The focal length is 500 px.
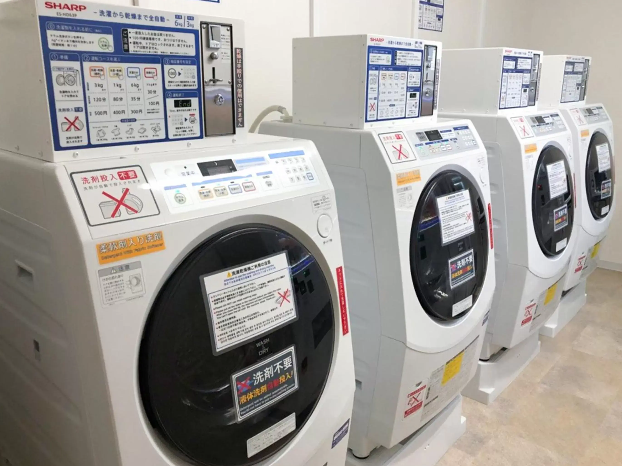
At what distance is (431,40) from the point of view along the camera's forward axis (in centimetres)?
315

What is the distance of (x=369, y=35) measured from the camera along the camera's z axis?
1590mm

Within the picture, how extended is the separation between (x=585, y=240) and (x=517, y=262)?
3.32 feet

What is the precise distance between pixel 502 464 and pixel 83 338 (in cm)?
192

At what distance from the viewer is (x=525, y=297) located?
244cm

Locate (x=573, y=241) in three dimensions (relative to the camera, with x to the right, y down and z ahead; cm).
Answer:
(145, 5, 275)

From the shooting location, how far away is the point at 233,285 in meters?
1.07

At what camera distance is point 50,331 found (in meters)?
1.04

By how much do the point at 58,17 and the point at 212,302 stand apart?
24.1 inches

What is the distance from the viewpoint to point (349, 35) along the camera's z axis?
1.67 m

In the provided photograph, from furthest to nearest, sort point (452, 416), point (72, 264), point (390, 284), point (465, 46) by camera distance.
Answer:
1. point (465, 46)
2. point (452, 416)
3. point (390, 284)
4. point (72, 264)

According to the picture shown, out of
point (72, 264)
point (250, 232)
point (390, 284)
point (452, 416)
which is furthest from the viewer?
point (452, 416)

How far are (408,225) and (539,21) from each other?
3959 millimetres

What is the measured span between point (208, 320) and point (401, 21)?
99.0 inches

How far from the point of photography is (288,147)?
1251 mm

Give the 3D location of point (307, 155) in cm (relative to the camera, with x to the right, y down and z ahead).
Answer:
(-1, -20, 128)

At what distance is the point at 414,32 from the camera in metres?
3.04

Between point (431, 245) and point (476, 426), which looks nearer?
point (431, 245)

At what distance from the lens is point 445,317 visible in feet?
5.74

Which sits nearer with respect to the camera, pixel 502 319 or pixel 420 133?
pixel 420 133

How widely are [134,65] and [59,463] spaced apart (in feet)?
2.95

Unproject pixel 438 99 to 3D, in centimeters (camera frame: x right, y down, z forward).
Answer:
(60, -63, 235)

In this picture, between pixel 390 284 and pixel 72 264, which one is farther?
pixel 390 284
